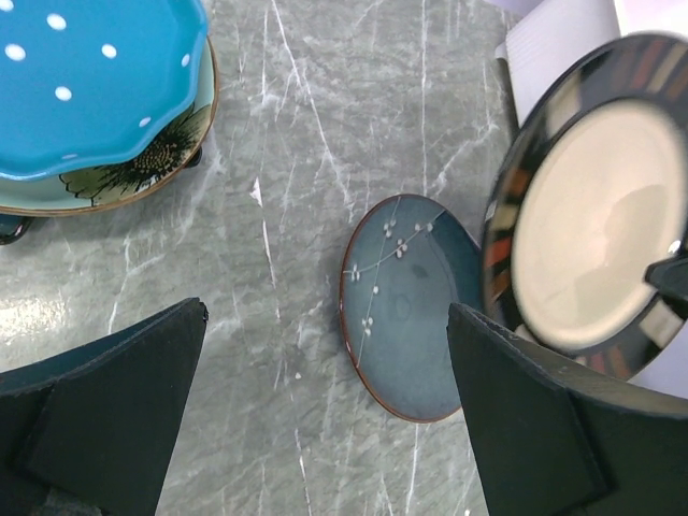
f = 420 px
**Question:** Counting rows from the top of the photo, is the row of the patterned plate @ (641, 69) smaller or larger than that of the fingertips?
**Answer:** smaller

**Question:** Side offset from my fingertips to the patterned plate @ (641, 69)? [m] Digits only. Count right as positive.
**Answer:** 0.170

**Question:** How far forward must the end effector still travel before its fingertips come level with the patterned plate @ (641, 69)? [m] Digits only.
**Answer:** 0.150

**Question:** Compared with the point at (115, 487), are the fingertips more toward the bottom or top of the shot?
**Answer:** top

